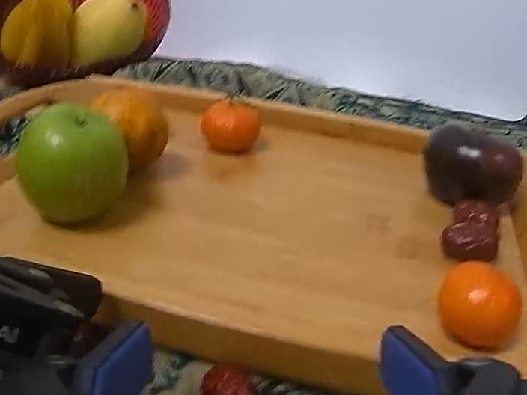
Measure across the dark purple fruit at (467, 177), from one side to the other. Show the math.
Physical size ≈ 4.5 cm
Edges: (457, 203), (484, 134)
Size in pixels = √((484 − 457)² + (203 − 134)²) = 74 px
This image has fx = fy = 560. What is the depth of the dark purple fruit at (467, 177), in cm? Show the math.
Depth = focal length × physical size / size in pixels = 560 × 4.5 / 74 = 34.1 cm
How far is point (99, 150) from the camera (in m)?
0.264
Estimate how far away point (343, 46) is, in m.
0.731
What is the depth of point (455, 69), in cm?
70.1
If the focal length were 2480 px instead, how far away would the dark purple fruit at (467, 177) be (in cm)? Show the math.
Depth = focal length × physical size / size in pixels = 2480 × 4.5 / 74 = 150.8 cm
